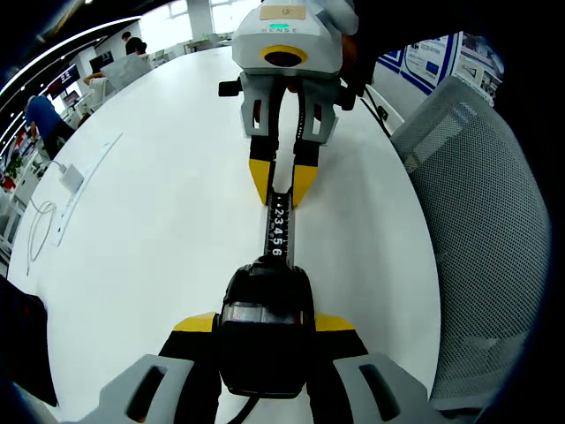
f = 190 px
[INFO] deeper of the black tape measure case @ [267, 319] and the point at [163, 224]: The point at [163, 224]
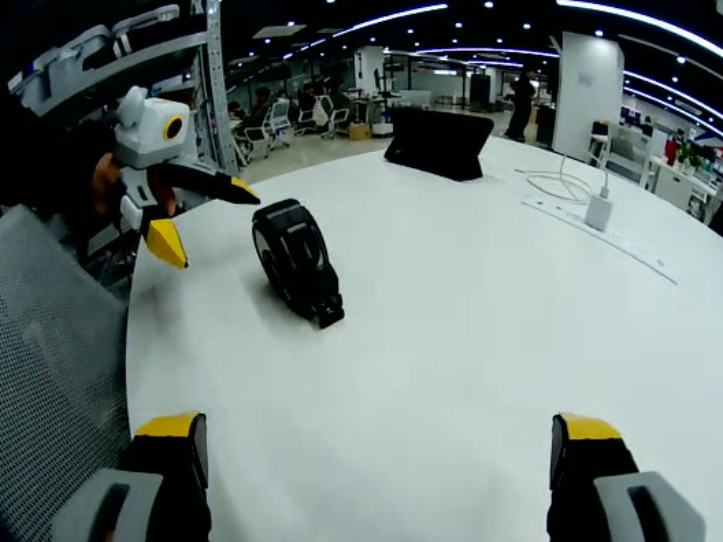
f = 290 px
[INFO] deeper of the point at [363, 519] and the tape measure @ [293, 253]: The tape measure @ [293, 253]
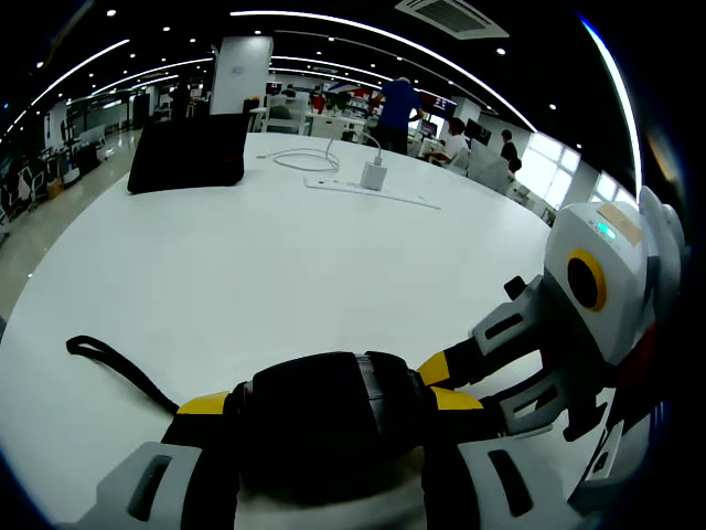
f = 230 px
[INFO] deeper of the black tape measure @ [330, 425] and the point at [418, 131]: The point at [418, 131]
